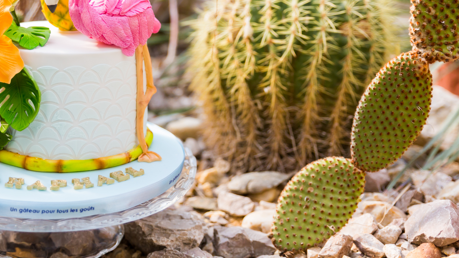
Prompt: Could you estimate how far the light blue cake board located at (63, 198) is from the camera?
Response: Close to 0.673 m.

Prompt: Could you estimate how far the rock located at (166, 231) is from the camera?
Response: Close to 0.783 m.

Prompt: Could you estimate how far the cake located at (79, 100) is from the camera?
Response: Close to 0.711 m.

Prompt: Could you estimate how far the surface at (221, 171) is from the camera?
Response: Close to 0.998 m.

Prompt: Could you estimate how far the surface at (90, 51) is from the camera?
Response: Close to 0.705 m.

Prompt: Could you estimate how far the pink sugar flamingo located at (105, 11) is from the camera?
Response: Close to 0.712 m.

